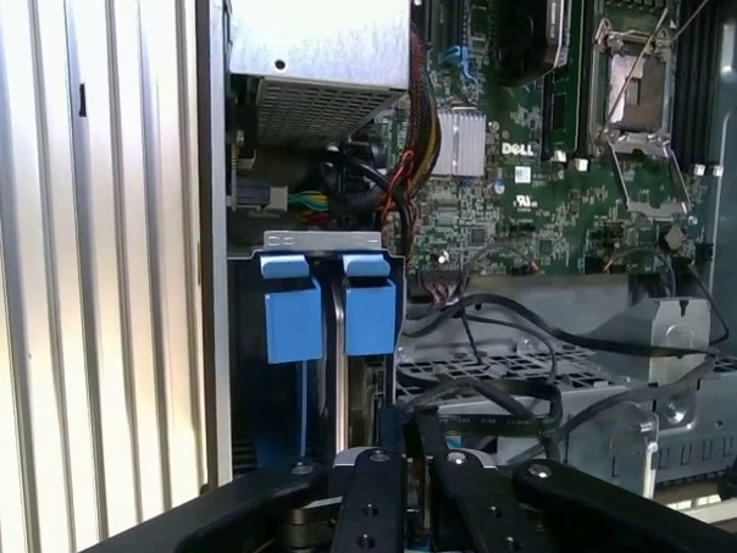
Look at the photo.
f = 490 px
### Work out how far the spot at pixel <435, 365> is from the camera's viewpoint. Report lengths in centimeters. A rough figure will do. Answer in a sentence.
The spot at pixel <435, 365> is at a depth of 34 cm.

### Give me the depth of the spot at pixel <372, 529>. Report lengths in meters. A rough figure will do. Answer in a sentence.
The z-distance from the camera to the spot at pixel <372, 529> is 0.08 m.

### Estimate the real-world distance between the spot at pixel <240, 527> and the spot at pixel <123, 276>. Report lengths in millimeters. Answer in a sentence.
The vector from the spot at pixel <240, 527> to the spot at pixel <123, 276> has a length of 258 mm.

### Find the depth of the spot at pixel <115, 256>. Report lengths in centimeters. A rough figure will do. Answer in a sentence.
The spot at pixel <115, 256> sits 30 cm from the camera.

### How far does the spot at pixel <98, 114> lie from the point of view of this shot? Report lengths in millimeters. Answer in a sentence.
In this image, the depth of the spot at pixel <98, 114> is roughly 292 mm.

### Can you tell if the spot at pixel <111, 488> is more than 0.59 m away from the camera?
no

